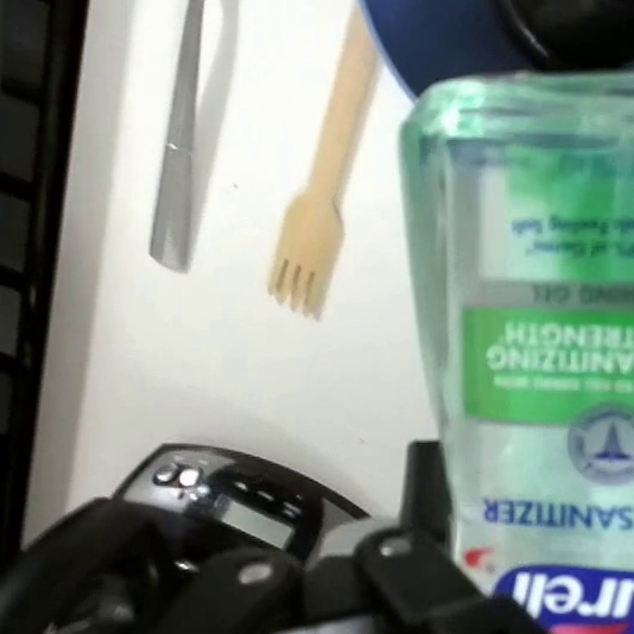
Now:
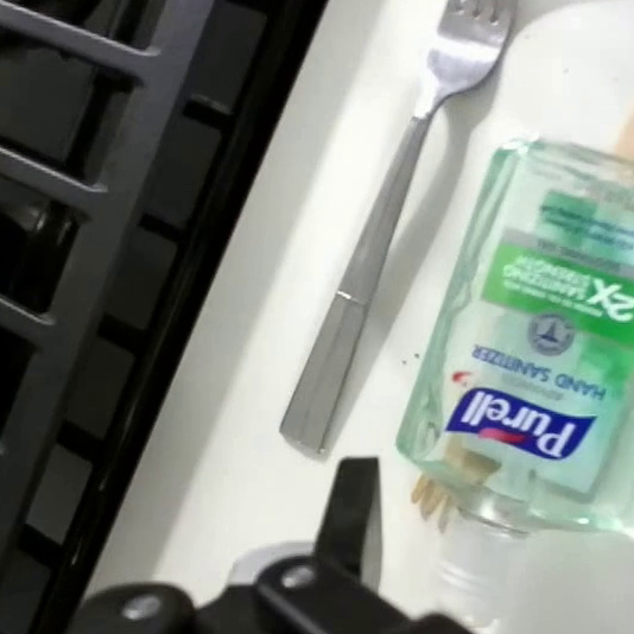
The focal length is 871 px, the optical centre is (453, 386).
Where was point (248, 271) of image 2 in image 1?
[96, 129]
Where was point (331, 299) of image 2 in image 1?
[163, 148]
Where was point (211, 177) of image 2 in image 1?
[47, 56]
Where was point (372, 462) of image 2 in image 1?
moved
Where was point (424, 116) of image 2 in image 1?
out of view
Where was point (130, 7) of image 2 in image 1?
out of view
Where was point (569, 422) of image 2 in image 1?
hidden
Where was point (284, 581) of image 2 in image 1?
on the gripper
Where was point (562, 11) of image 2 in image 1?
out of view
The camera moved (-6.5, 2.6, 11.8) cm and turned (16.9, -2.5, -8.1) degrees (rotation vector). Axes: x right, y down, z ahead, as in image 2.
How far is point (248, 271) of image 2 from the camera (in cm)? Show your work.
Same point in image 1: (96, 129)
Lens distortion: small
With the camera's turn undone = (96, 129) rotated by (-16.9, 2.5, 8.1) degrees = (175, 353)
Shift in y = 353 - 271 = 82 px
Pixels from centre = 353 - 386 = -33 px
Depth = (focal length * move down - pixels from centre * move ahead) / shift = (871 * 2.6 - (-33) * 11.8) / 82 = (2264.6 - (-389.4)) / 82 = 2654 / 82 = 32.4 cm
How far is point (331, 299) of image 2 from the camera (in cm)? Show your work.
Same point in image 1: (163, 148)
Lens distortion: small
With the camera's turn undone = (163, 148) rotated by (-16.9, 2.5, 8.1) degrees = (232, 378)
Shift in x = 232 - 331 = -99 px
Pixels from centre = 232 - 453 = -221 px
Depth = (focal length * move right - pixels from centre * move ahead) / shift = (871 * (-6.5) - (-221) * 11.8) / (-99) = (-5661.5 - (-2607.8)) / (-99) = -3053.7 / (-99) = 30.8 cm
